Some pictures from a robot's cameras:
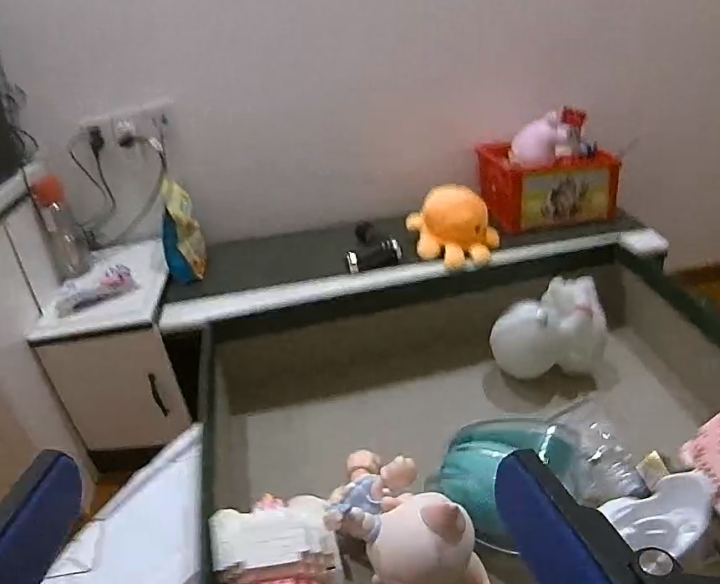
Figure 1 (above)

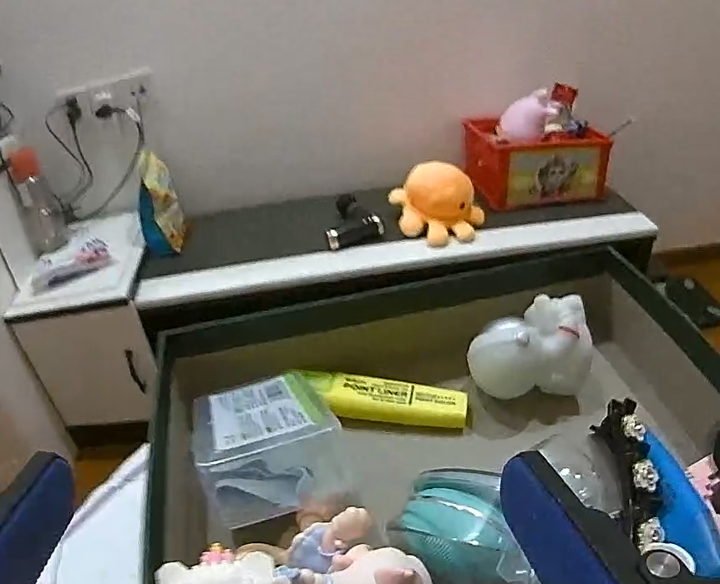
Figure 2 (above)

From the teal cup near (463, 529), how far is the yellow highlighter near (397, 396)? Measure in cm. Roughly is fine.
roughly 10 cm
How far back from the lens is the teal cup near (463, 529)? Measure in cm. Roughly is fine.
The depth is 17 cm.
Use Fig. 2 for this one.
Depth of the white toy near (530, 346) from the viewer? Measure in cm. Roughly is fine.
Around 25 cm.
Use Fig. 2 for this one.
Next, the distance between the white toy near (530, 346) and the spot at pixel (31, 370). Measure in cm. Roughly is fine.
approx 108 cm
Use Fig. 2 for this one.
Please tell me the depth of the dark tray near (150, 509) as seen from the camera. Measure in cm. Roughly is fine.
I'd say 17 cm.
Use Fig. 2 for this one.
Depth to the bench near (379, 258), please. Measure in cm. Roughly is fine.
The bench near (379, 258) sits about 99 cm away.
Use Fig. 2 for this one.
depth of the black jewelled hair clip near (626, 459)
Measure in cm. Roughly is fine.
Estimated at 20 cm.
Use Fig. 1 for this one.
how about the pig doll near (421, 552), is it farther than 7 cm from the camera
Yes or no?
yes
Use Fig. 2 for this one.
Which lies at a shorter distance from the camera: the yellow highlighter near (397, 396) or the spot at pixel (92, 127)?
The yellow highlighter near (397, 396) is nearer.
